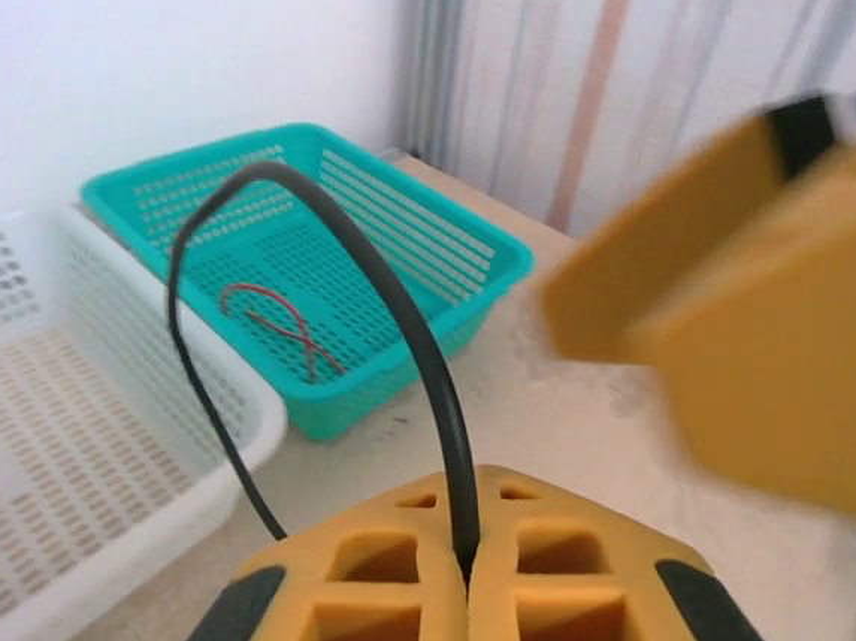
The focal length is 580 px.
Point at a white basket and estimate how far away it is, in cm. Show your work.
Location: (109, 471)
Opposite edges: (113, 242), (113, 604)
Size in the image = 604 - 242 = 362 px
True size ≈ 25.8 cm
Depth = focal length · true size / size in the image = 580 · 25.8 / 362 = 41.3 cm
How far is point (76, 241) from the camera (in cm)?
47.6
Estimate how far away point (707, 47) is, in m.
0.625
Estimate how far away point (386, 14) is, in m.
0.826
